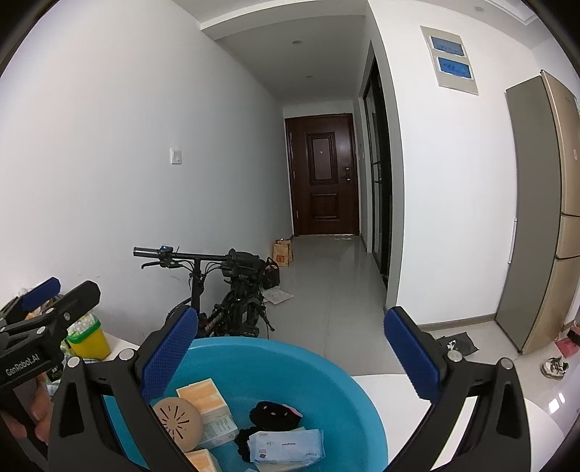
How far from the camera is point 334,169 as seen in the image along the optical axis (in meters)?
3.67

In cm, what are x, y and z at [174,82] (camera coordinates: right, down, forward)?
(-68.5, -95.8, 95.2)

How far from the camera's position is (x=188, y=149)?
1.20 m

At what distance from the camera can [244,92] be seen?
6.304 feet

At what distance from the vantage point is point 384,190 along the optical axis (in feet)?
6.77

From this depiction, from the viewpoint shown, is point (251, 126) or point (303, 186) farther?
point (303, 186)

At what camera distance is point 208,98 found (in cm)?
133.7

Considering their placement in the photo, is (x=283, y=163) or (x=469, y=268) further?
(x=283, y=163)

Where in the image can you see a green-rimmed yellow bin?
(87, 338)

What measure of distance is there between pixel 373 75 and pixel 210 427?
258.9 cm

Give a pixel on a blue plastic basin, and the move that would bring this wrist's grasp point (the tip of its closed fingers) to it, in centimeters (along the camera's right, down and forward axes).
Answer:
[290,363], offset (0.1, 12.9, 14.6)

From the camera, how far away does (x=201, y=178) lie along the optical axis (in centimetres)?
137.0

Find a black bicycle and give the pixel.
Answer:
(232, 301)

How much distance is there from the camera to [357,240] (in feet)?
11.86

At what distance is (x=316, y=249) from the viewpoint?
3360 millimetres

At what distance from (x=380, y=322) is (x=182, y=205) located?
5.251 ft

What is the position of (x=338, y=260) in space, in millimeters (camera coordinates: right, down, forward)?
(653, 226, 2860)

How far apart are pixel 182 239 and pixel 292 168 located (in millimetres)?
3021

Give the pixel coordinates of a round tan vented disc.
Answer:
[178, 421]

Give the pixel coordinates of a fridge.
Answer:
(544, 218)

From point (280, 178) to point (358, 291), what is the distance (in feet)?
6.93

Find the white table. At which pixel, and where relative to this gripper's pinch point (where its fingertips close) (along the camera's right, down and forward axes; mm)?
(395, 389), offset (174, 202, 147)

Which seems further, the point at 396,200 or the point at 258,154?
the point at 258,154
